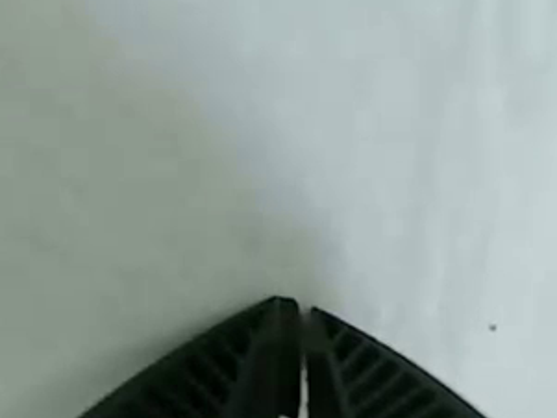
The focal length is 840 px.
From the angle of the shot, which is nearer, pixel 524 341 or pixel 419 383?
pixel 419 383

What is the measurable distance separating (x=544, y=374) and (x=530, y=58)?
0.053m

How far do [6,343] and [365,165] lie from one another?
0.060 m

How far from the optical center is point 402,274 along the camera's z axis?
0.422ft

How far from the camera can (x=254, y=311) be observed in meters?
0.126

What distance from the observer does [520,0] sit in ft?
0.373

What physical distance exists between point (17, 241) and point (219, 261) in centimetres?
2.9

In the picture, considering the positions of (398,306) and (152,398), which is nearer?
(152,398)

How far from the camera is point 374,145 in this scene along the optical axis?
0.395ft

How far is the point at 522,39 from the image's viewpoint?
0.116m

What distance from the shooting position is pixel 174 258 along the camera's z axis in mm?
127

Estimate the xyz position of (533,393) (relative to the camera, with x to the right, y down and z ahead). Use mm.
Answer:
(42, 30, 138)

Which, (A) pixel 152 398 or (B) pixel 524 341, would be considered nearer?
(A) pixel 152 398

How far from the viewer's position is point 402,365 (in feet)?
0.362

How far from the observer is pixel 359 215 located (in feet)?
0.409

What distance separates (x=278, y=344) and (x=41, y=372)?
4.0 centimetres

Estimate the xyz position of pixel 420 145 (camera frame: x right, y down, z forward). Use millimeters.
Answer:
(21, -9, 121)

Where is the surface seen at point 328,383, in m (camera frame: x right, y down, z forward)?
(0.007, 0.023, 0.111)

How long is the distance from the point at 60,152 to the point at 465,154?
0.191 ft

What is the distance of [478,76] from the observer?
117mm
